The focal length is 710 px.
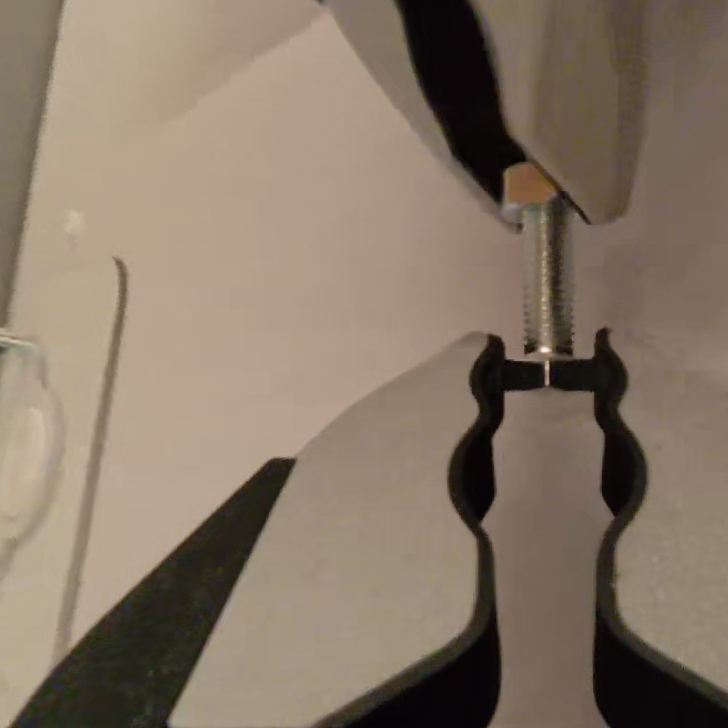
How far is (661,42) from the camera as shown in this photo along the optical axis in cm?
16.3

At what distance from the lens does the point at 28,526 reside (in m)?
0.43

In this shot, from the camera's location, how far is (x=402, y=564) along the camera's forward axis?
0.263 ft

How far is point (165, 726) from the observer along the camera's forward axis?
2.70 inches

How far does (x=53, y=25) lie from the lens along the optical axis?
61.0 cm

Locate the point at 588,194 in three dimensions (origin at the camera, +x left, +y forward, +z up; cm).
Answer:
(-3.7, 10.9, 2.7)

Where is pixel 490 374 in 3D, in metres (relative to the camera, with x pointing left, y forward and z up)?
(-0.023, 0.118, -0.002)

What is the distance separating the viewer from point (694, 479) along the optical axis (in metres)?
0.08

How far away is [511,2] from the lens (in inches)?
3.85

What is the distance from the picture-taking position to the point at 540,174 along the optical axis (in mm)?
120

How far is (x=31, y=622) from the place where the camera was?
406 millimetres

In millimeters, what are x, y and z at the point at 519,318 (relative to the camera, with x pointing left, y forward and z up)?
(-43, 182, 12)
